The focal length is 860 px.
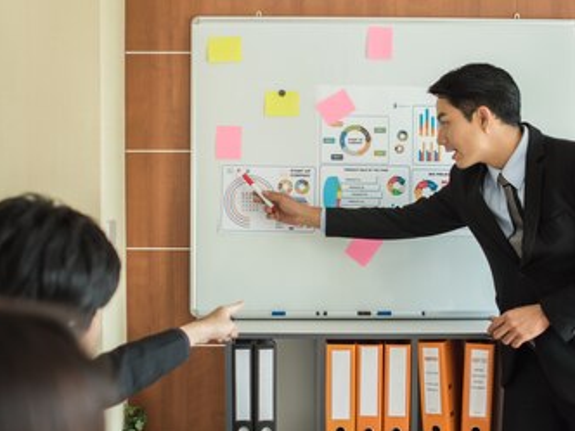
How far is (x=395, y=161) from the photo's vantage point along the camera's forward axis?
9.50 ft

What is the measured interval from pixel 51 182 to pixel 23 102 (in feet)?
0.81

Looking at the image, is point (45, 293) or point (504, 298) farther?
point (504, 298)

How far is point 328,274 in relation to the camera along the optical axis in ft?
9.46

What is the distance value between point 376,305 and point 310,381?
35 cm

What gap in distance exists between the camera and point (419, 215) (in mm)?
2666

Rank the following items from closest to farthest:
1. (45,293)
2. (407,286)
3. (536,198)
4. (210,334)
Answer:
(45,293), (210,334), (536,198), (407,286)

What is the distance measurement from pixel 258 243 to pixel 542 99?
107cm

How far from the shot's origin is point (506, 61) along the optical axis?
289cm

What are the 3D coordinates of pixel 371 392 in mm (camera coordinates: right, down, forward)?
(257, 540, 2639)

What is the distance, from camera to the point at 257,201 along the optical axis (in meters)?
2.88

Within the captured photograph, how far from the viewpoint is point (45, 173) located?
2.54 metres

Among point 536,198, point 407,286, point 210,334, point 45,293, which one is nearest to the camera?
point 45,293

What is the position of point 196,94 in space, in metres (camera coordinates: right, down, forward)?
(-0.30, -0.40, 2.87)

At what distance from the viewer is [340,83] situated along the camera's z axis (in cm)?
289

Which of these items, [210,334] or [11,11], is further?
[11,11]

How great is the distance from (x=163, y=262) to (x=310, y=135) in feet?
2.16

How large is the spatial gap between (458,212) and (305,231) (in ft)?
1.78

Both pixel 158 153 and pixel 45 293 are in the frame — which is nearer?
pixel 45 293

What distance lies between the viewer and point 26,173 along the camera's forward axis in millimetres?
2545

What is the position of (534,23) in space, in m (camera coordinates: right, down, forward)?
(0.83, -0.64, 2.89)

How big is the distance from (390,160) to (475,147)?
0.57m

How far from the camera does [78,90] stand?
253 cm
